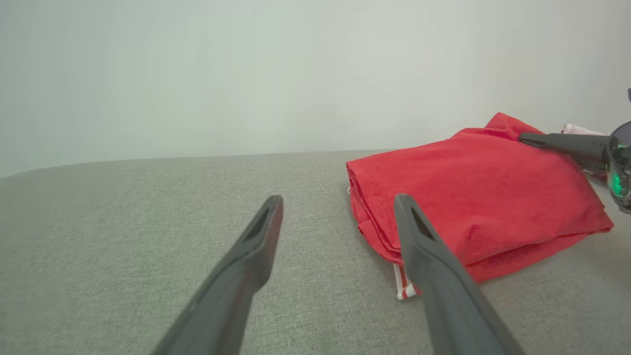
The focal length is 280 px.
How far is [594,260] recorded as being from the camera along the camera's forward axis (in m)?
0.233

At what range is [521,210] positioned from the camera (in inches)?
8.96

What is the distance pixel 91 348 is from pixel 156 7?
18.83 inches

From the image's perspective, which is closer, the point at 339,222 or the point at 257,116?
the point at 339,222

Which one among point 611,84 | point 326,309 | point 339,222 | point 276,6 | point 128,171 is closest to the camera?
point 326,309

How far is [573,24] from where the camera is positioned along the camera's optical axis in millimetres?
579

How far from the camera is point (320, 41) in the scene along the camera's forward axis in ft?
1.686

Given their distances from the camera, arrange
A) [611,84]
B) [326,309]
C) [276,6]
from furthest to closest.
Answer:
1. [611,84]
2. [276,6]
3. [326,309]

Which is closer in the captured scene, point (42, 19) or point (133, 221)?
point (133, 221)

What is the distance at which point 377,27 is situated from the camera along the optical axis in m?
0.519

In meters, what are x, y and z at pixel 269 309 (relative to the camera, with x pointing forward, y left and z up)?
(0.187, 0.030, -0.086)

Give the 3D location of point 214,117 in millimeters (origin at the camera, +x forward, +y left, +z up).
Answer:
(542, 187, 112)

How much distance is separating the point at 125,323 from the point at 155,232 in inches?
3.36

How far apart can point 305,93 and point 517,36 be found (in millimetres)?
481

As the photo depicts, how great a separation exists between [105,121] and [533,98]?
924 mm

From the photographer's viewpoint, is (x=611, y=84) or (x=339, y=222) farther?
(x=611, y=84)

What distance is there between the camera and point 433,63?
0.571 metres

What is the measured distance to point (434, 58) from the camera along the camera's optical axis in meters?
0.567

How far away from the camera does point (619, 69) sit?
65.2cm

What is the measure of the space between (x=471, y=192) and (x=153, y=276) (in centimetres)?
26.2

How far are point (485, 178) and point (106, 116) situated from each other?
0.591 metres

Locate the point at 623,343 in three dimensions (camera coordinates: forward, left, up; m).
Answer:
(0.169, -0.212, -0.115)

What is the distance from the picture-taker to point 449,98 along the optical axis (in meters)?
0.615
